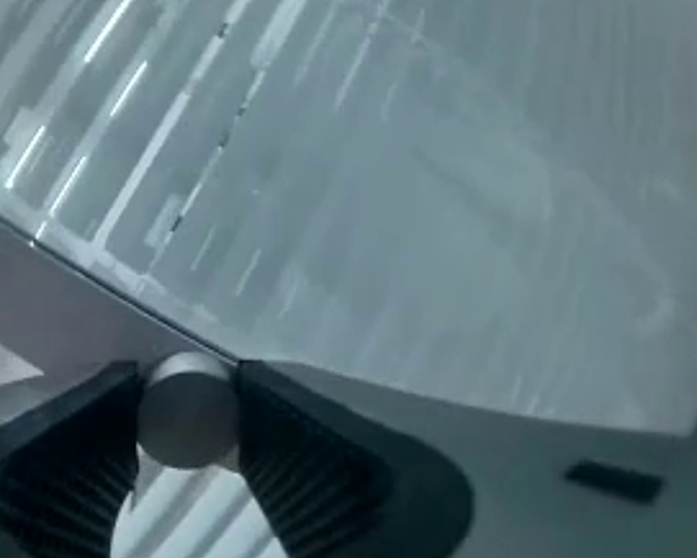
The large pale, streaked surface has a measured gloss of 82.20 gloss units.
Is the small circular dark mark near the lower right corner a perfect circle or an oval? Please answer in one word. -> Rectangular
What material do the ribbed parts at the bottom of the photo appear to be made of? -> Rubber or plastic
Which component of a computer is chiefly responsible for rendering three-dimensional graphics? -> The graphics processing unit
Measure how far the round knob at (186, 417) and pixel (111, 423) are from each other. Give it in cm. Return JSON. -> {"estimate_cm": 2.4}
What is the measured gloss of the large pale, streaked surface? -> 82.20 gloss units
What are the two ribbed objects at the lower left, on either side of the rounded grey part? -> Gripper fingers
